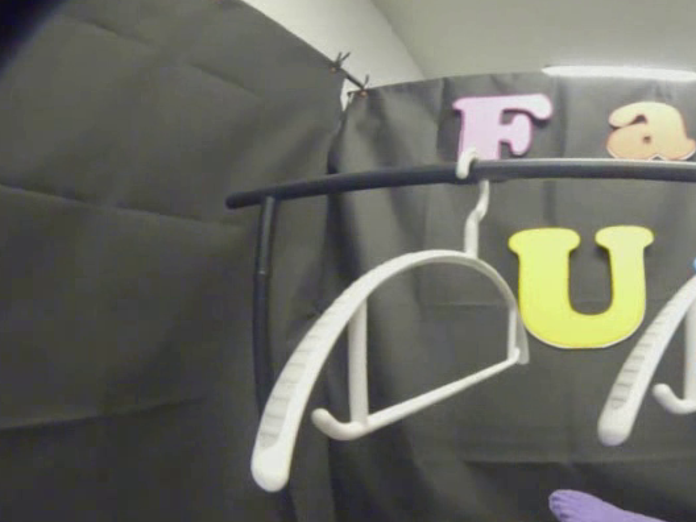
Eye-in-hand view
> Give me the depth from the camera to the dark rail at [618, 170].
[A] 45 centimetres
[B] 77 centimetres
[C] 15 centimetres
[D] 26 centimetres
D
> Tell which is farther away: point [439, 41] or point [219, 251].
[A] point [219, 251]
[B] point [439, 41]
B
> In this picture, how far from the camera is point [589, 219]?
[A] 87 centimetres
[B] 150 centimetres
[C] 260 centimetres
A
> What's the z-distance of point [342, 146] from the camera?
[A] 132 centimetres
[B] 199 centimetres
A
